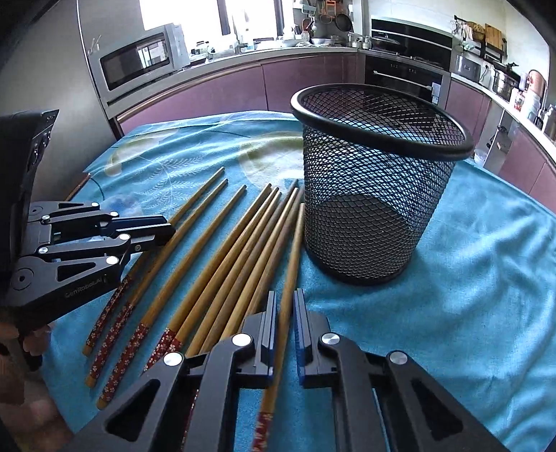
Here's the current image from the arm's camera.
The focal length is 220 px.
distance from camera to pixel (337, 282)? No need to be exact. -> 131 mm.
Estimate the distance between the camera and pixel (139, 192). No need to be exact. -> 227 mm.
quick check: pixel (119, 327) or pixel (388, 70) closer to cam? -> Pixel (119, 327).
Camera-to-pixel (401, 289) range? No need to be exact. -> 121 mm.
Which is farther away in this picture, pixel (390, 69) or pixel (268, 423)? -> Pixel (390, 69).
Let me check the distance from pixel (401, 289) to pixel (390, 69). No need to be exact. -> 2247 mm.
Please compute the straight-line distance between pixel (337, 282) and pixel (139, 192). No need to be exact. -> 239 mm.
